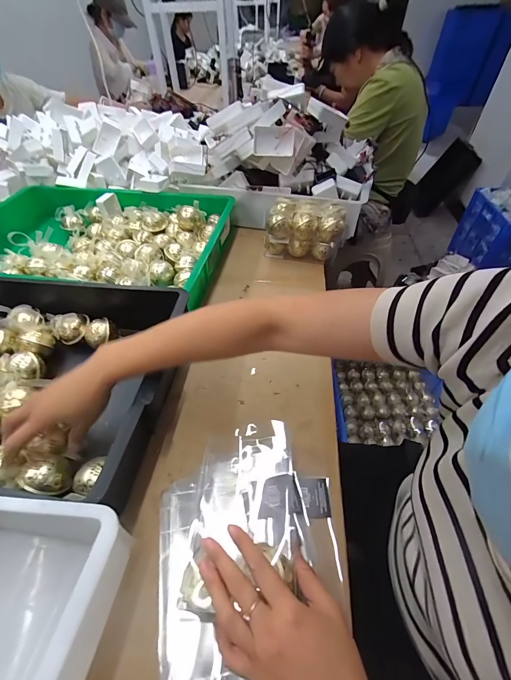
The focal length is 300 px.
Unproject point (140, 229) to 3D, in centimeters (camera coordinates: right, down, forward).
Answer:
(-28.1, -27.1, 74.2)

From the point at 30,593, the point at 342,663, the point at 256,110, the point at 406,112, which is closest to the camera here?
the point at 342,663

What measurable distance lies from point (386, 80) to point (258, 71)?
5.229 feet

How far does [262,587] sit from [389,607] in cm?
37.0

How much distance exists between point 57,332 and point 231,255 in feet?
1.359

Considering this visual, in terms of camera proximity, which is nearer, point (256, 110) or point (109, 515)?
point (109, 515)

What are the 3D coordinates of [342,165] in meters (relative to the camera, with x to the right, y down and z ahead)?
(0.210, -0.422, 0.733)

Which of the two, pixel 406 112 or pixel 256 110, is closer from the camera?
pixel 256 110

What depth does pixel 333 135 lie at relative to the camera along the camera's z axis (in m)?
0.718

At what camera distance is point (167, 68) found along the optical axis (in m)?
1.735

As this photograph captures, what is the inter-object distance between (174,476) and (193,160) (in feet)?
2.754

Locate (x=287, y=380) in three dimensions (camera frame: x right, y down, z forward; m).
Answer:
(0.052, 0.067, 0.501)

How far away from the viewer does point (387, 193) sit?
1157 millimetres

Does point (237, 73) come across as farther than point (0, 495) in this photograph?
Yes

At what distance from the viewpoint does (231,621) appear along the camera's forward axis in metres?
0.254

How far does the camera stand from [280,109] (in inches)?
26.73

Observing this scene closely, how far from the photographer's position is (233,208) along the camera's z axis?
80.8cm

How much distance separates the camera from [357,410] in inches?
43.80

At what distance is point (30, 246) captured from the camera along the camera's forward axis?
672 mm

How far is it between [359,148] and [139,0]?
1.431 m

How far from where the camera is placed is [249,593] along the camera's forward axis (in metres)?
0.266

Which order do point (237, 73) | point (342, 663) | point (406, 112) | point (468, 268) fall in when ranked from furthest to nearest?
point (237, 73), point (468, 268), point (406, 112), point (342, 663)

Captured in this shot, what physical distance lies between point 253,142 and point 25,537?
78.5 cm
